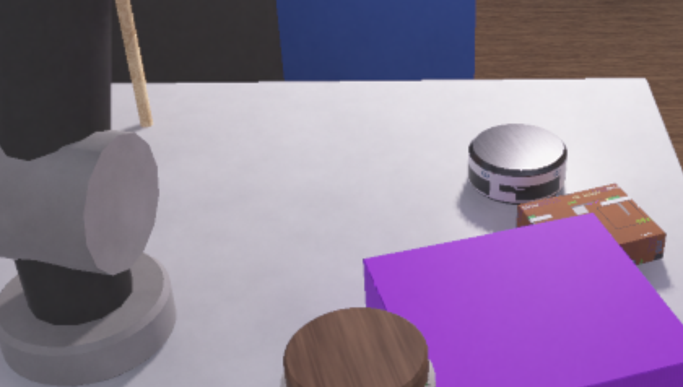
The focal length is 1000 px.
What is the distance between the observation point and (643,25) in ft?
8.922

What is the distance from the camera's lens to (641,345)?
0.582 meters

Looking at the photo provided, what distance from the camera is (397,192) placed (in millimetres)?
857

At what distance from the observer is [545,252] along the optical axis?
2.180 feet

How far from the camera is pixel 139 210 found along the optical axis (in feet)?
2.203

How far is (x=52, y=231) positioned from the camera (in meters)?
0.621

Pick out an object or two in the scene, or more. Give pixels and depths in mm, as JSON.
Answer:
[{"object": "box", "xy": [540, 350], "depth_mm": 585}, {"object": "can", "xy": [517, 163], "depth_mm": 820}]

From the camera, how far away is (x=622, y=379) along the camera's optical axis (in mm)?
561

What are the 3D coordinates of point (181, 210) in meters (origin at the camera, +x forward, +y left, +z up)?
(0.854, 0.134, -0.015)

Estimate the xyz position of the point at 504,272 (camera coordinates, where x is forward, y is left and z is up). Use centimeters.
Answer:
(65.0, -10.8, -5.2)

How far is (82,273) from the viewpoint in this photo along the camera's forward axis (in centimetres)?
66.3
